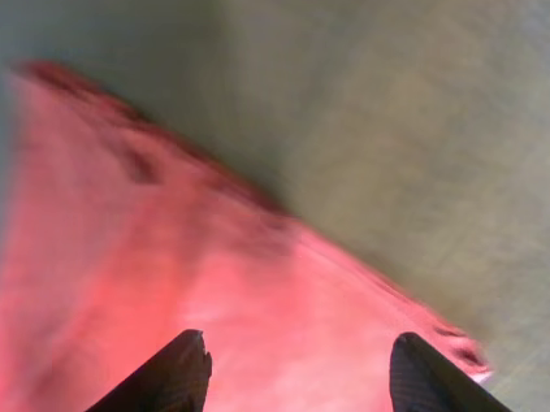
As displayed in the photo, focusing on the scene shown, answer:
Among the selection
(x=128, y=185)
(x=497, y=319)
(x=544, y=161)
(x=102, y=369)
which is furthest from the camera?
(x=102, y=369)

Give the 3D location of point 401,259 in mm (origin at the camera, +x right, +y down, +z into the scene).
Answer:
(56, 23, 183)

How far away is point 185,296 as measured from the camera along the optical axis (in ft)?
0.816

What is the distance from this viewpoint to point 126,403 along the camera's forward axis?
6.3 cm

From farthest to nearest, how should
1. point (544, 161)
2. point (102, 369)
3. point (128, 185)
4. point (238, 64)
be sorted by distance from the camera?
point (102, 369)
point (128, 185)
point (238, 64)
point (544, 161)

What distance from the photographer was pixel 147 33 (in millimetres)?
211

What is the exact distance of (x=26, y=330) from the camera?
336 mm

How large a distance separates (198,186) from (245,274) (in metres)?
0.052

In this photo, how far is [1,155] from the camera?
0.289 meters

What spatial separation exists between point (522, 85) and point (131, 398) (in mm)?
154

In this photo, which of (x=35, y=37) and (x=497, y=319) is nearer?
(x=497, y=319)

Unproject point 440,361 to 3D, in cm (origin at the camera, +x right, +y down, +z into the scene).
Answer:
(3.0, 2.8, 7.5)

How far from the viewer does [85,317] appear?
297mm

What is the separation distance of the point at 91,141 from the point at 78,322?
0.442ft

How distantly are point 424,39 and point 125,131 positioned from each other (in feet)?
0.528

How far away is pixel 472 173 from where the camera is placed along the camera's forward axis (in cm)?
16.0

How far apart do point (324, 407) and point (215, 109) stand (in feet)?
0.541

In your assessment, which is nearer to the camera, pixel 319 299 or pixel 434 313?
pixel 434 313

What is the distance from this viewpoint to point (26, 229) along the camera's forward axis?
0.984ft

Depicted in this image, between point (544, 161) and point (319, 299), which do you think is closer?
point (544, 161)

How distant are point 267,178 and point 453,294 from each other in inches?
3.86

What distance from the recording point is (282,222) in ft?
0.673

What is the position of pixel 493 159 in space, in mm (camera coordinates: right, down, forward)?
(83, -18, 156)
